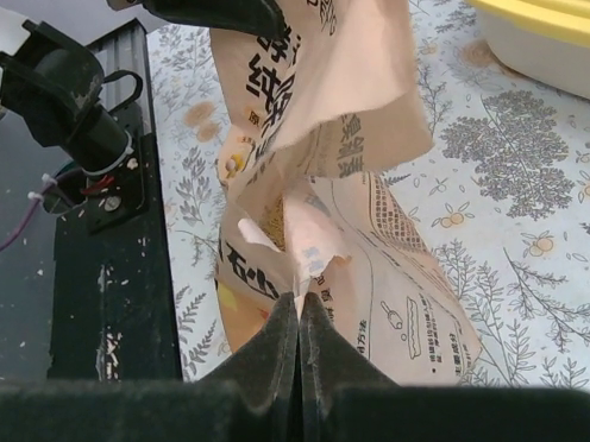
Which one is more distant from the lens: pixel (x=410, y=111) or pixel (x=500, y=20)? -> pixel (x=500, y=20)
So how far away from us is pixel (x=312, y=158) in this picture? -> 14.1 cm
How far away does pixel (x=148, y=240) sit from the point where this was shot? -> 44.9 cm
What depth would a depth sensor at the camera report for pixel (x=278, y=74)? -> 22.9 cm
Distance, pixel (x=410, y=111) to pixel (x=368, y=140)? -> 1.4 cm
